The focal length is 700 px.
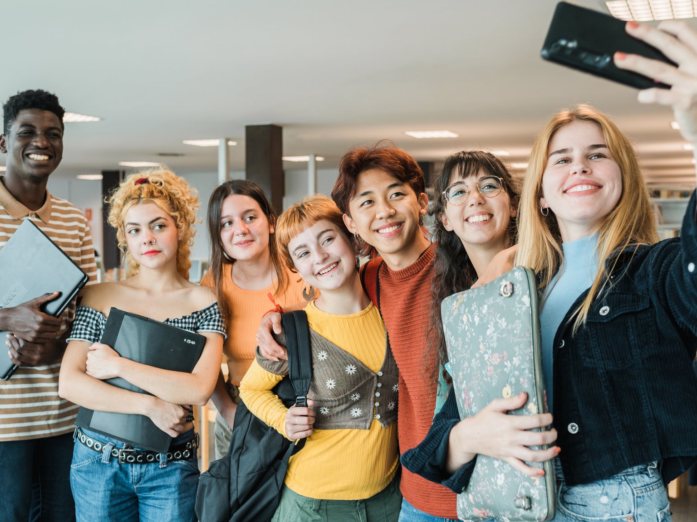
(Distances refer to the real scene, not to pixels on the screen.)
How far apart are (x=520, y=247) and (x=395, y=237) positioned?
1.89 feet

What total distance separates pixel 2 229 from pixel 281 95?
5.26m

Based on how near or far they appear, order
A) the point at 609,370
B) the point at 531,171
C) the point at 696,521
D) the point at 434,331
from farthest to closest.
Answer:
1. the point at 696,521
2. the point at 434,331
3. the point at 531,171
4. the point at 609,370

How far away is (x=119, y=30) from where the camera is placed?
4774 mm

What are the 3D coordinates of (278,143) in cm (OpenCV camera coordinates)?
(-96, -162, 959)

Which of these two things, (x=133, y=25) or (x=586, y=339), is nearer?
(x=586, y=339)

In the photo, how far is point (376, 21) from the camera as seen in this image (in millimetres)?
4641

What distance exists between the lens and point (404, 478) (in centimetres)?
175

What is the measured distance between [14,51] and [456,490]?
5342 millimetres

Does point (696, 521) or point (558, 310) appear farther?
point (696, 521)

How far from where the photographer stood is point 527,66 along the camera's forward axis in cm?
592

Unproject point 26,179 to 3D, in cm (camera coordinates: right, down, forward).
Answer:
(-109, -28, 234)

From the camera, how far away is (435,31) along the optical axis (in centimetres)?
485

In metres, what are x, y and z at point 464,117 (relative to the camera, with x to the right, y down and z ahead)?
(1.44, -1.78, 8.67)

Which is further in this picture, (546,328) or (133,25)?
(133,25)

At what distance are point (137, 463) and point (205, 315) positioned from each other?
47cm

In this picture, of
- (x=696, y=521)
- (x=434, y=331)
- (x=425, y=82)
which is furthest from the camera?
(x=425, y=82)

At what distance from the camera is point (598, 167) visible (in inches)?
46.7

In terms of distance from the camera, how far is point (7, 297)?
7.10ft

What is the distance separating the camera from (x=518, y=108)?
7985 mm

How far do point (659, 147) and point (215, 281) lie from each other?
10.6 metres

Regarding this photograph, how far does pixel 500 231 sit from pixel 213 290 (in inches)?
41.0

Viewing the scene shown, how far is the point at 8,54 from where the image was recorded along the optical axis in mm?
5392
